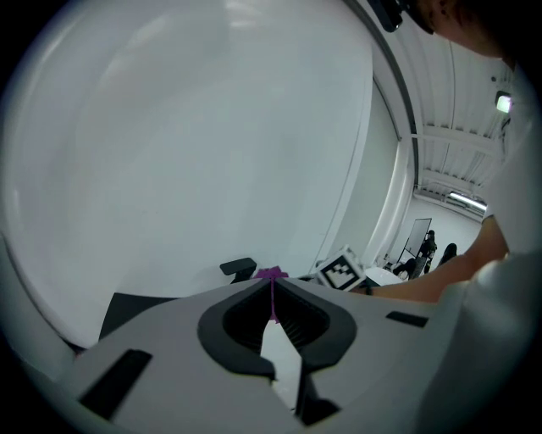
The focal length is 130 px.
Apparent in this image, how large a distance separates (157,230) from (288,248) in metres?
0.425

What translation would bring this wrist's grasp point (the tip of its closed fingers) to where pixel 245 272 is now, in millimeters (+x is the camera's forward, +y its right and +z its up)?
(215, -79, -97)

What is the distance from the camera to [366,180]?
104.8 cm

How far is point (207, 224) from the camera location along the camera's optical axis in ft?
1.009

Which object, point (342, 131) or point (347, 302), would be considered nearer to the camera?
point (347, 302)

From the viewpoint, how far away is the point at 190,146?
233 mm

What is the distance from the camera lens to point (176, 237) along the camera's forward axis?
0.277m

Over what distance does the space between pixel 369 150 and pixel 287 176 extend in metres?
1.145

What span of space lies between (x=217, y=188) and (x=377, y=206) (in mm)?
1953

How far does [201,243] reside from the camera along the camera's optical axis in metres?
0.316

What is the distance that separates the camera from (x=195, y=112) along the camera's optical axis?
209mm

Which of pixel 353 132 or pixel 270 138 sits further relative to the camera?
pixel 353 132

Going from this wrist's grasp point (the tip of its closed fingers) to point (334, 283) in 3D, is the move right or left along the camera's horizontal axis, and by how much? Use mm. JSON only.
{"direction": "right", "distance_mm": 97}

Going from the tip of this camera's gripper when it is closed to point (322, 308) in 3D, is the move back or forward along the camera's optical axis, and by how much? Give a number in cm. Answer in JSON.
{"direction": "back", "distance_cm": 5.3}

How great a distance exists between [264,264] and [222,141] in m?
0.407

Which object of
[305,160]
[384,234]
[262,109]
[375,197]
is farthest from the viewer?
[384,234]

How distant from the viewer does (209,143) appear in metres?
0.251

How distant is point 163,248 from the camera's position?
0.266 metres

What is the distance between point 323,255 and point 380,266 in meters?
2.929

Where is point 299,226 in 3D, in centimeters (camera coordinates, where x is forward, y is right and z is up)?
(47.6, 10.5, -3.8)

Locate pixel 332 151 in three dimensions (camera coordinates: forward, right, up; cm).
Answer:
(43.9, 23.7, 25.5)

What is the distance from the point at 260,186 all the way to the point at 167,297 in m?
0.465

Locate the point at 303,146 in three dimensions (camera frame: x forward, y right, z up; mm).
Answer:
(371, 102, 225)

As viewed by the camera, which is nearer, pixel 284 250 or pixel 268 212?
pixel 268 212

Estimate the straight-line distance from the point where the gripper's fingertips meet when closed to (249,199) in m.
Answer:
0.264

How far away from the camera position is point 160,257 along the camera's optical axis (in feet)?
0.873

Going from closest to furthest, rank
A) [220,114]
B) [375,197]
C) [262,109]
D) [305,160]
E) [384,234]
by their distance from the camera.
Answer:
1. [220,114]
2. [262,109]
3. [305,160]
4. [375,197]
5. [384,234]
